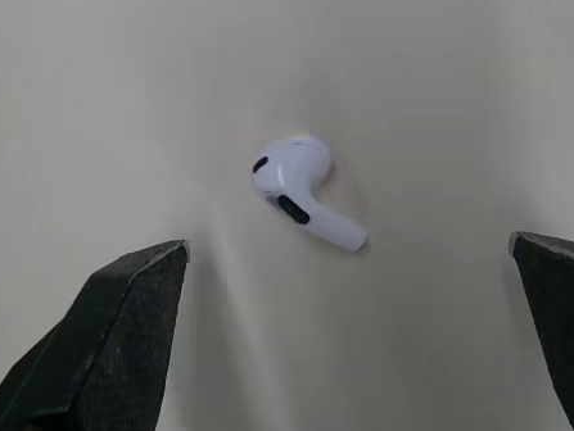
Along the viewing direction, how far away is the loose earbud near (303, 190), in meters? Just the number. 0.115
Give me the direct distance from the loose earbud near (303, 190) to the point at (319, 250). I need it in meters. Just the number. 0.018
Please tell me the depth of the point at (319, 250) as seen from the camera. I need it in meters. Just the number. 0.124
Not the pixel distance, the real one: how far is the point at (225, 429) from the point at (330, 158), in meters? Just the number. 0.074
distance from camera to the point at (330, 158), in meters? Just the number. 0.119
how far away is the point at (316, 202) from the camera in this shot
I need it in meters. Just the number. 0.117
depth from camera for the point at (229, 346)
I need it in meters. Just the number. 0.128
